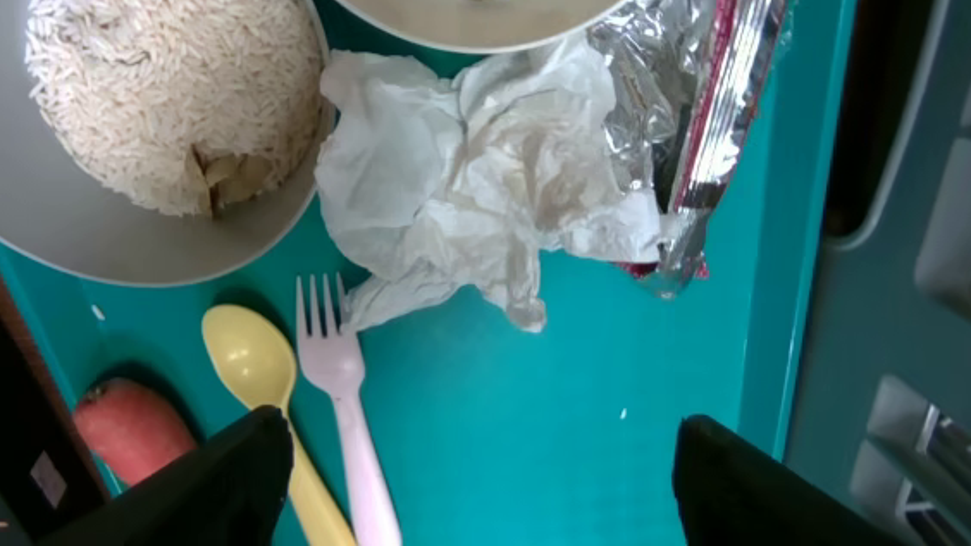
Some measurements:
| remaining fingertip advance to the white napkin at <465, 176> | 4.0 in. |
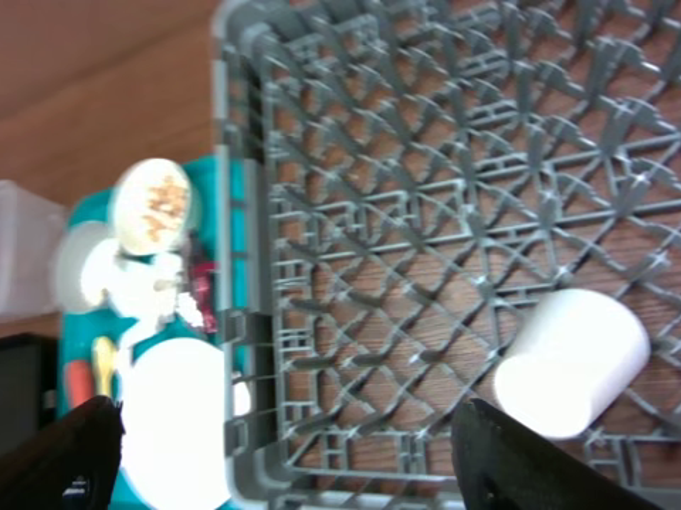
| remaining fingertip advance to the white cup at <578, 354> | 6.0 in. |
